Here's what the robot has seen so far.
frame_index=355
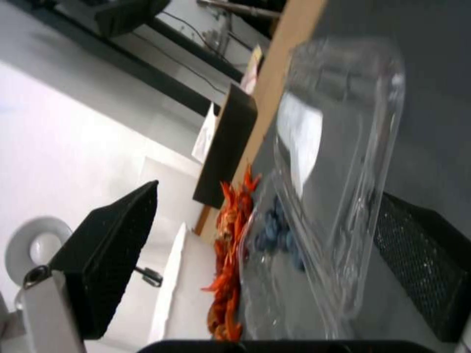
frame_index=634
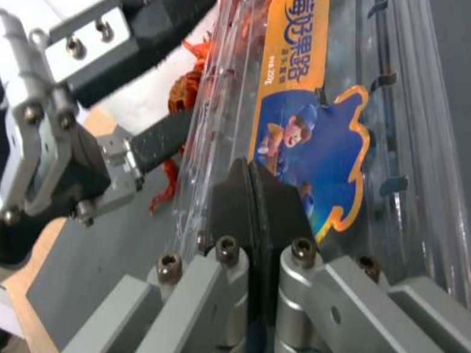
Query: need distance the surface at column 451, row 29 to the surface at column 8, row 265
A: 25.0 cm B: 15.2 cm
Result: A
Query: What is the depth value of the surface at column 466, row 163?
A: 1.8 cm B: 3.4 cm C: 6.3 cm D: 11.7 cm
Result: D
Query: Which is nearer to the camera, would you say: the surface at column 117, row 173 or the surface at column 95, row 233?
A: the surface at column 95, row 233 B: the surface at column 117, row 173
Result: B
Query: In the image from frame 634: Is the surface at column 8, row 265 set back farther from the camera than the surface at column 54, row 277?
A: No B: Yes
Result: A
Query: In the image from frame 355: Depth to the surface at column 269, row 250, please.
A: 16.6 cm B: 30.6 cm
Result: B
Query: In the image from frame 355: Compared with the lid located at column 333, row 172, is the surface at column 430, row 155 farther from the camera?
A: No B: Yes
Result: A
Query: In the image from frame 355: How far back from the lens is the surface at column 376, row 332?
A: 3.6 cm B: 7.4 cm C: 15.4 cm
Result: C
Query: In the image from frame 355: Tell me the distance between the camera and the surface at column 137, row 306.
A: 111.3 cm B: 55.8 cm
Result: A
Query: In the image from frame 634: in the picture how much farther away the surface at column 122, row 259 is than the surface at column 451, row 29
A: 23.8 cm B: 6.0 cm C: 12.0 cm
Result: C
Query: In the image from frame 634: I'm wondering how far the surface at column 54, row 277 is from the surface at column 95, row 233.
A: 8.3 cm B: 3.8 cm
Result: A
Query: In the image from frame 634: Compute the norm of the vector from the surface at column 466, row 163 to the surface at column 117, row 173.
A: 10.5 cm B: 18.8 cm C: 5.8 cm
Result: B
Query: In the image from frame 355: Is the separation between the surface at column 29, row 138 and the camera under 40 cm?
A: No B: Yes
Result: A
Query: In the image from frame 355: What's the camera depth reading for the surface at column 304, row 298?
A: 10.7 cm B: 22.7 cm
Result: B
